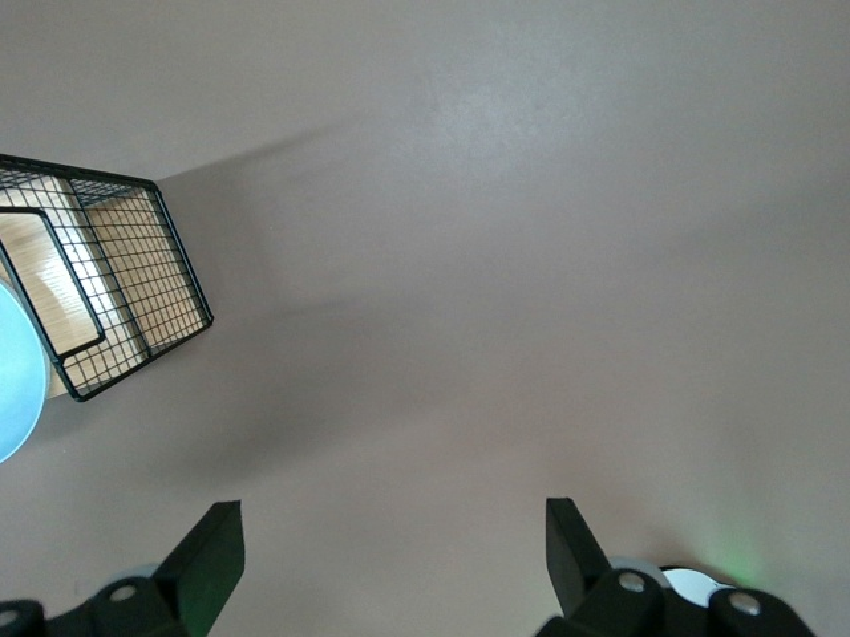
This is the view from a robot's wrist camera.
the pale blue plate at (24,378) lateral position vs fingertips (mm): 294 to the left
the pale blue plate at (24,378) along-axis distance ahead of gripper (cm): 23
